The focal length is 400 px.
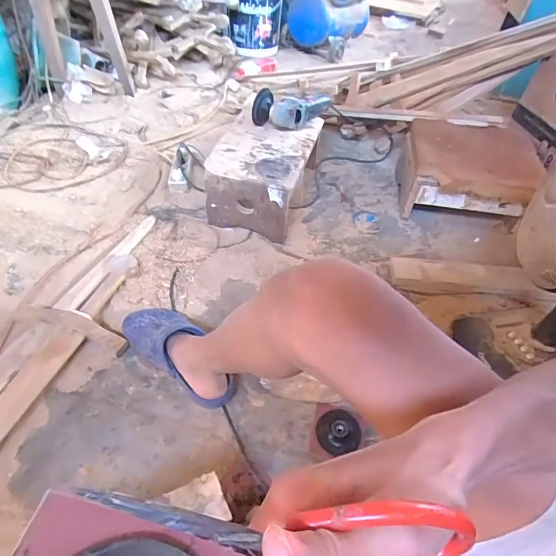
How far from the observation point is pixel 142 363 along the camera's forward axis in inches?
32.26

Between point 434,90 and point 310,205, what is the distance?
570mm

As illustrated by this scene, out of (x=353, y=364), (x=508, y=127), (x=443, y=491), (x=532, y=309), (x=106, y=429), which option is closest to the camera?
(x=443, y=491)

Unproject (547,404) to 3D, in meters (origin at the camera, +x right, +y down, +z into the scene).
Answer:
(0.182, 0.085, 0.269)

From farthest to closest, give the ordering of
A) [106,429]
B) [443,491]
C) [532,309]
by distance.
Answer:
[532,309]
[106,429]
[443,491]

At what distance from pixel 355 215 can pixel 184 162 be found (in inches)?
21.38

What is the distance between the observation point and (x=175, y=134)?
1.372 m

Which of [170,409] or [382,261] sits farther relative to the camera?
[382,261]

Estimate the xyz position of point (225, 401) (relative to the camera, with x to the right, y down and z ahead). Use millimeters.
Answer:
(-102, 238, 774)

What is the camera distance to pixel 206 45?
170.6 cm

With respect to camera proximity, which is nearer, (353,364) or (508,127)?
(353,364)

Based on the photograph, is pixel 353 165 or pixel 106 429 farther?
pixel 353 165

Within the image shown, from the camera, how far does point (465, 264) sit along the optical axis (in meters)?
1.047

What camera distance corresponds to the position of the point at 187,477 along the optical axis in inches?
27.33

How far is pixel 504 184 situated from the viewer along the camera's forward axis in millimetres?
1017

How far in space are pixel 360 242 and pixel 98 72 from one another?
1.279 m

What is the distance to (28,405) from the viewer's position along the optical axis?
0.738m

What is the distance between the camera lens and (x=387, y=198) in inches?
49.88

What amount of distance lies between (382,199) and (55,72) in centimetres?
129.2

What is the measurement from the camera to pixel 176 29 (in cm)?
174.3

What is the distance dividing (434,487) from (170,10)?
2.070m

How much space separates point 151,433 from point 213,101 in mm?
1325

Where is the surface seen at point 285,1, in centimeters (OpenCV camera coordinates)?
(4.2, -146.2, 209.3)
